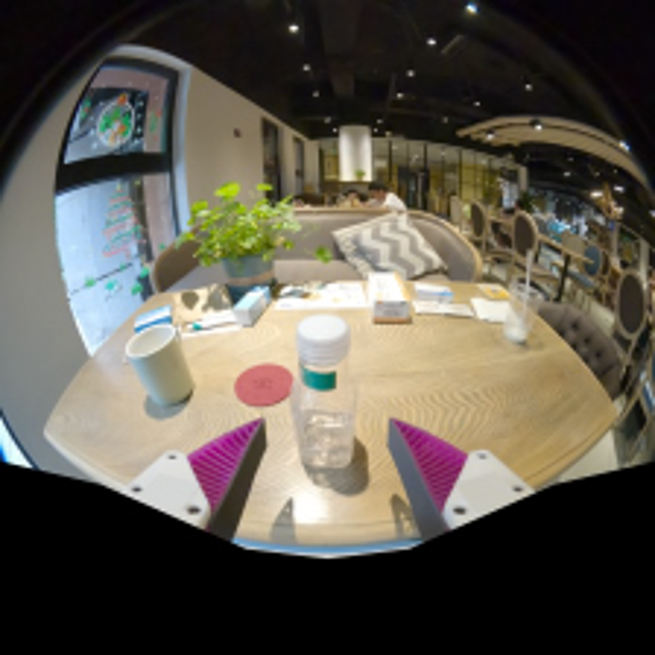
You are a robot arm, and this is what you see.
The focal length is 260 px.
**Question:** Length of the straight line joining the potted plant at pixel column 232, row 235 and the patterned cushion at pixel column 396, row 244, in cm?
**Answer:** approx. 97.4 cm

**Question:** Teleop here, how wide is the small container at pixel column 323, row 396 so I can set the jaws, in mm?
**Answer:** approx. 51 mm

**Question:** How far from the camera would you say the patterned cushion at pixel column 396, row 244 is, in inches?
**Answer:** approx. 50.4 in

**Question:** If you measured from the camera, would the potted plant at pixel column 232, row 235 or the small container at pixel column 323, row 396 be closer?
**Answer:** the small container

